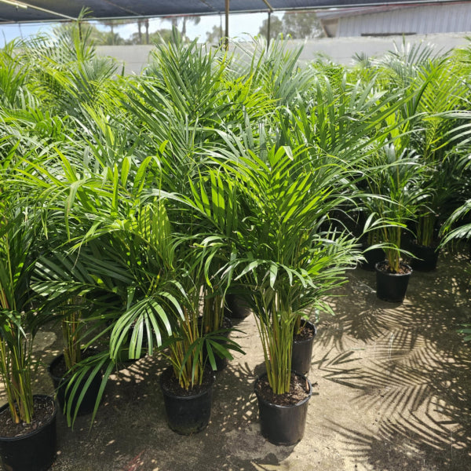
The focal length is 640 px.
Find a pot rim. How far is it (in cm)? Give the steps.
Pixel: (282, 406)
Edge pixels: (253, 390), (312, 393)
Apparent size = sqrt((312 - 253)**2 + (393 - 390)**2) = 59 px
Real size ~ 19.5 cm
Depth = focal length * real size / apparent size = 640 * 19.5 / 59 = 211.5 cm
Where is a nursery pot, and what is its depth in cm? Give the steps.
Pixel: (282, 417)
Edge pixels: (281, 444), (296, 373)
Apparent size = sqrt((296 - 281)**2 + (444 - 373)**2) = 73 px
Real size ~ 24.3 cm
Depth = focal length * real size / apparent size = 640 * 24.3 / 73 = 213.0 cm
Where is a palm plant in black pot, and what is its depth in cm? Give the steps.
Pixel: (286, 265)
Edge pixels: (279, 442), (291, 150)
Apparent size = sqrt((291 - 279)**2 + (442 - 150)**2) = 292 px
Real size ~ 89.5 cm
Depth = focal length * real size / apparent size = 640 * 89.5 / 292 = 196.2 cm
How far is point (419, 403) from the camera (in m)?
2.35
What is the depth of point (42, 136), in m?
2.26
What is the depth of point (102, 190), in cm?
177.6
